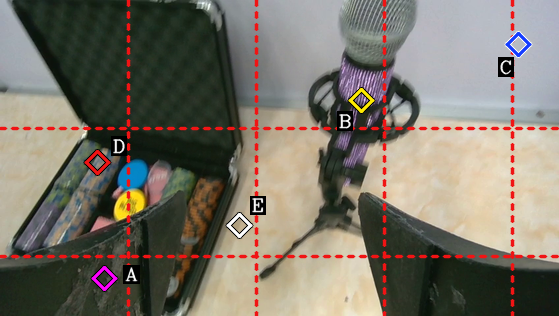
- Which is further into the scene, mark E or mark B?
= mark E
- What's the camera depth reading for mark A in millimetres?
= 77
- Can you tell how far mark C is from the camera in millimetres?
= 341
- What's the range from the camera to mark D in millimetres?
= 441
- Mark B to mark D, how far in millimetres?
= 412
